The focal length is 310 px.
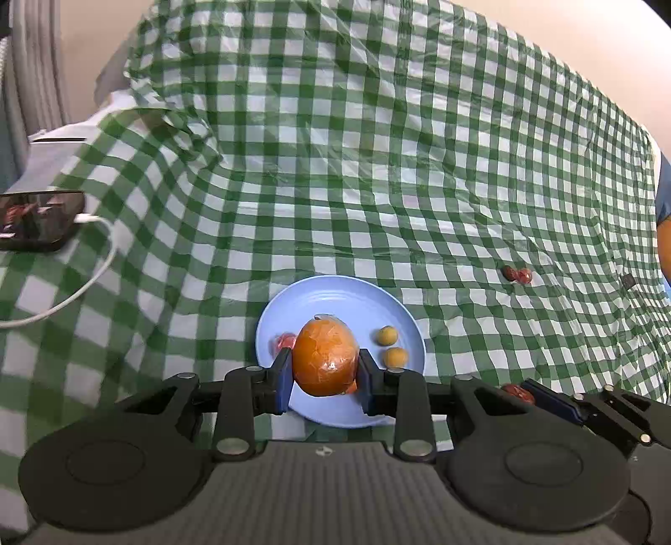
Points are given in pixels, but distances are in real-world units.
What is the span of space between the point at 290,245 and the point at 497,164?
20.23 inches

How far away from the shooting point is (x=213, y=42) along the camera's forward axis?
0.41 m

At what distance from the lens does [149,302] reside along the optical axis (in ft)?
0.98

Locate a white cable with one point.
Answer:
(84, 285)

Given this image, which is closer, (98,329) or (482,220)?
(98,329)

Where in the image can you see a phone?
(36,220)

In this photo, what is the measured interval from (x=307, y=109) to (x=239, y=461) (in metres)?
0.59

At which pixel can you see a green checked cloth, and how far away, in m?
[378, 168], 0.583 m

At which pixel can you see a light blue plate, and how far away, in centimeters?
(336, 298), 41.1 centimeters

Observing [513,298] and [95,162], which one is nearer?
[95,162]

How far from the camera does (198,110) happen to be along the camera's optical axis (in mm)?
482

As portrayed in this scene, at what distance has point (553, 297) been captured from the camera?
503 mm

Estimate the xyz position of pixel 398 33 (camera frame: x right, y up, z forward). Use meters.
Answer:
(0.139, 0.479, 0.454)

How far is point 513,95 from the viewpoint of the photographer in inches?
21.08

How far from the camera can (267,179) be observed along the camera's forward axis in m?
0.56

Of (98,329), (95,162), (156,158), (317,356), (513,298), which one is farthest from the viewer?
(513,298)

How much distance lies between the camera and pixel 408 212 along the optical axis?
578mm

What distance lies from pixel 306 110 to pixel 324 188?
0.511 ft

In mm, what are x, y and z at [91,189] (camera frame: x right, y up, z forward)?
(-259, 99, 260)

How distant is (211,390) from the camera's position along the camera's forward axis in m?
0.09

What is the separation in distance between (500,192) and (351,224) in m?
0.39
